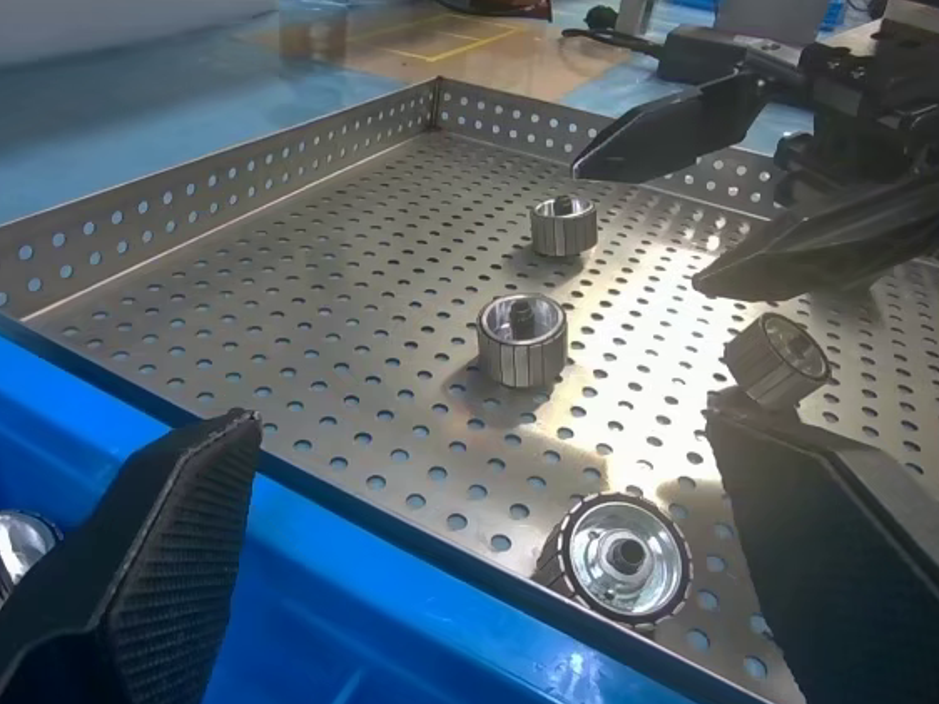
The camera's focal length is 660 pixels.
Question: Does the metal roller @ (522, 328) measure less than 0.08m from side to side?
Answer: Yes

